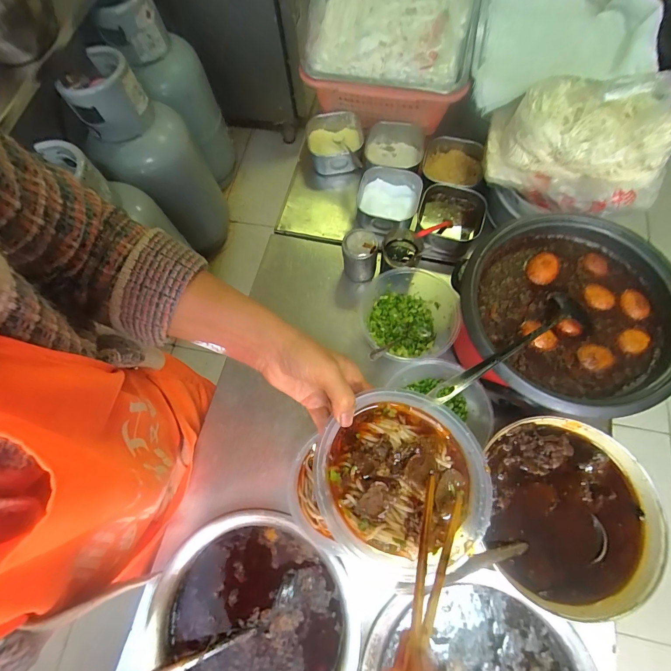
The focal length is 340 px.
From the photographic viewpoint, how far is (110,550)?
33.2cm

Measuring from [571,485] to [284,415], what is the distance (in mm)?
382

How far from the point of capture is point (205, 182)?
1233 mm

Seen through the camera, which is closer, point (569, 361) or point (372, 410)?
point (372, 410)

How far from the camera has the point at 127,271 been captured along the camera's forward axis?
0.303 metres

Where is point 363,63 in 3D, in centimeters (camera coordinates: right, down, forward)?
(4.8, -46.7, 59.2)

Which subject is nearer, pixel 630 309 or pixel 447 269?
pixel 630 309

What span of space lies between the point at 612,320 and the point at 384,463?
360 millimetres

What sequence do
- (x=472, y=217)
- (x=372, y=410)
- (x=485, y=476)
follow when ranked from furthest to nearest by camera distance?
1. (x=472, y=217)
2. (x=372, y=410)
3. (x=485, y=476)

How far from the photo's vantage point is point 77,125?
96.1 cm

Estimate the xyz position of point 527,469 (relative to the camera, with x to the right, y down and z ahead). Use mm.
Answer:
(231, 161, 414)

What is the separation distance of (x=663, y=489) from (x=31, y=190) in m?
1.619

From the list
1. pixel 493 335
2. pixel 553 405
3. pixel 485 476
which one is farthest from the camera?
pixel 493 335

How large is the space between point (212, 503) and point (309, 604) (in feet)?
0.618

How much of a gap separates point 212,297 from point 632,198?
0.557m

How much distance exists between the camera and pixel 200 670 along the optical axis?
44.8 centimetres

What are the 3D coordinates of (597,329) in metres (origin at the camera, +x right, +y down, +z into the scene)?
(0.329, -0.008, 0.433)

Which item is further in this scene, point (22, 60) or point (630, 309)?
point (22, 60)

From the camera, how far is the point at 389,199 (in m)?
0.626

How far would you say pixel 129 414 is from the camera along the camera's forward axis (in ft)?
1.127

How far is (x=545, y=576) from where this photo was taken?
0.380 m

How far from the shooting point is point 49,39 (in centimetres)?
78.2

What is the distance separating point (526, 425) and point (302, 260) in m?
0.424
